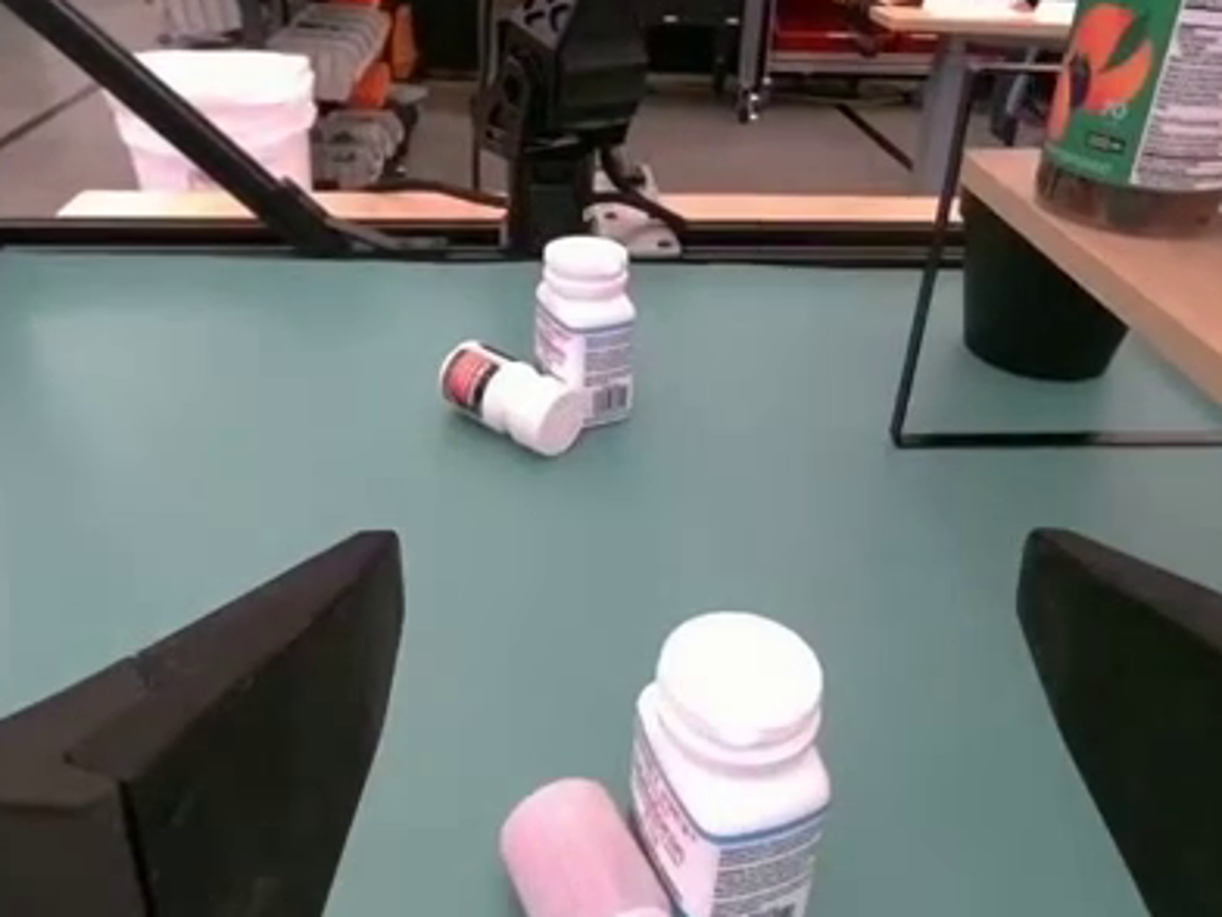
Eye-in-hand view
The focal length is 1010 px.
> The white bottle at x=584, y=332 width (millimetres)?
From the image, the width of the white bottle at x=584, y=332 is estimated at 45 millimetres.
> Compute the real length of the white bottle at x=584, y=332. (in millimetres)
In real life, the white bottle at x=584, y=332 is about 71 millimetres long.
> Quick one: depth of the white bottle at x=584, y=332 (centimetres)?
The white bottle at x=584, y=332 lies at roughly 46.2 centimetres from the camera.
